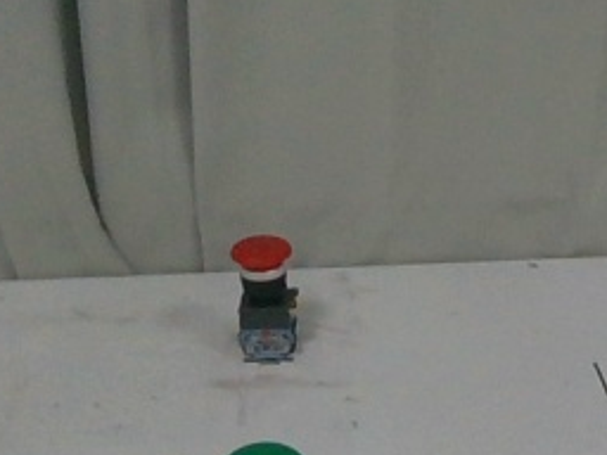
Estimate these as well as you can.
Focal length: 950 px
How much distance separates the camera from the surface at x=81, y=157?
(A) 100.5 cm
(B) 67.6 cm
(C) 45.4 cm
(D) 30.5 cm

B

Tell me how far into the scene the surface at x=366, y=285 sits, measured from the camera.
(A) 98.6 cm
(B) 140.3 cm
(C) 69.3 cm
(D) 199.7 cm

C

Please estimate how far the surface at x=603, y=226 lies from the surface at x=337, y=17.
(A) 54.4 cm
(B) 251.8 cm
(C) 117.0 cm
(D) 25.3 cm

D

What is the distance between the camera and the surface at x=539, y=264?
(A) 35.1 cm
(B) 144.0 cm
(C) 291.9 cm
(D) 71.1 cm

D

Along the viewing direction, how far away is the surface at x=20, y=13?
(A) 60.6 cm
(B) 106.3 cm

A

Distance of the surface at x=337, y=17 from the lens?
(A) 12.8 cm
(B) 36.6 cm
(C) 62.0 cm
(D) 21.6 cm

C

What distance separates the surface at x=589, y=29 from the camera?
(A) 36.8 cm
(B) 61.3 cm
(C) 22.1 cm

B

Please report the distance between the lens and the surface at x=603, y=226.
(A) 7.0 cm
(B) 32.4 cm
(C) 15.1 cm
(D) 69.7 cm

D

